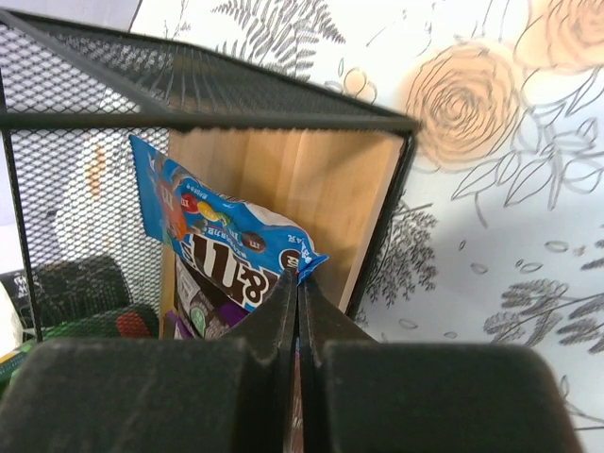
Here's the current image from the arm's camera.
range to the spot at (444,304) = 14cm
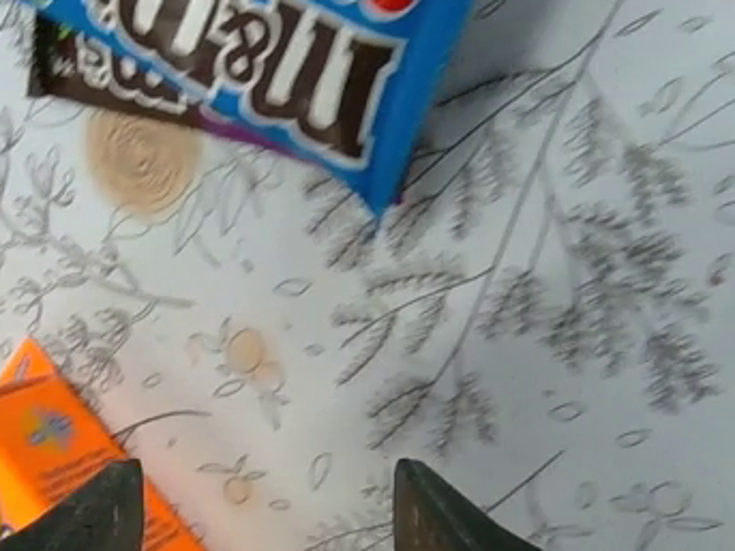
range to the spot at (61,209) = 25cm
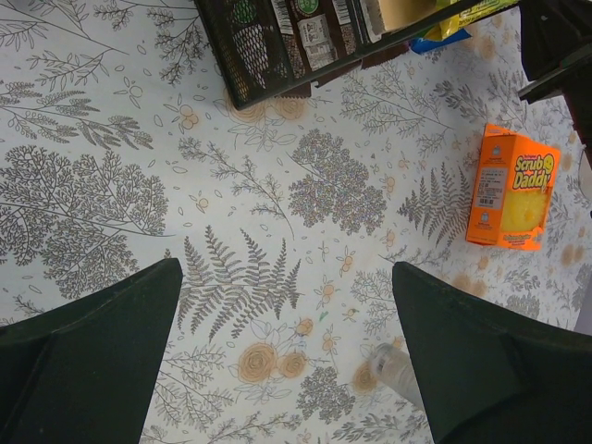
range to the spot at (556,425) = 6cm
